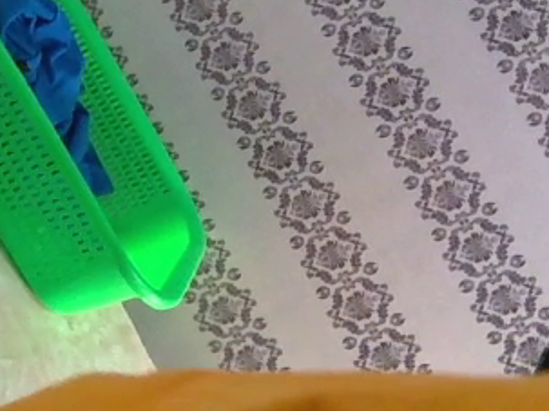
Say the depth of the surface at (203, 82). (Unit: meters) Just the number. 0.762
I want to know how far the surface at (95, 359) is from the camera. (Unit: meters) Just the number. 0.610
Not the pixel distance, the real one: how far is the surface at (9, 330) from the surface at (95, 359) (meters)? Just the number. 0.111
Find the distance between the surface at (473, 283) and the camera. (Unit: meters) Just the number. 0.733
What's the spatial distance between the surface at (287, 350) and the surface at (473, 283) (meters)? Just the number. 0.206
